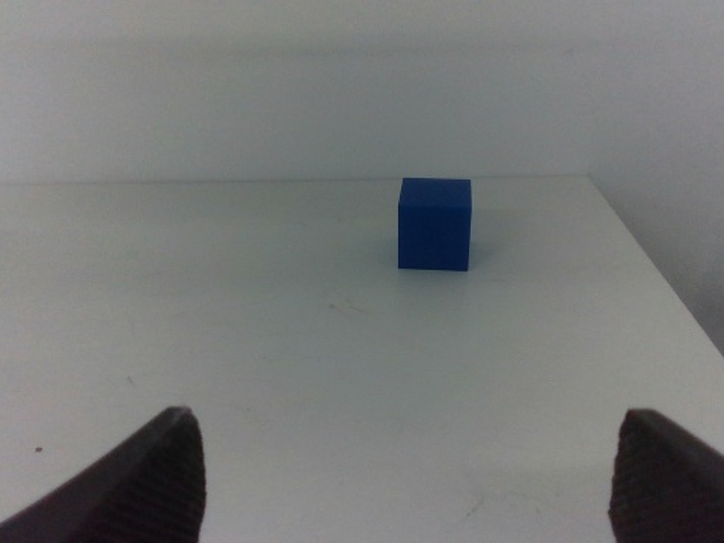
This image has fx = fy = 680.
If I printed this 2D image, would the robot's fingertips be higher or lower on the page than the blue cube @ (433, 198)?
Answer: Lower
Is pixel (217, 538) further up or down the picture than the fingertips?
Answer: Down
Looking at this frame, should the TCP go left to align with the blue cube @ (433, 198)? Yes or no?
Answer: No
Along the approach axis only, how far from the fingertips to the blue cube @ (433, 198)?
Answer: Approximately 36.4 cm
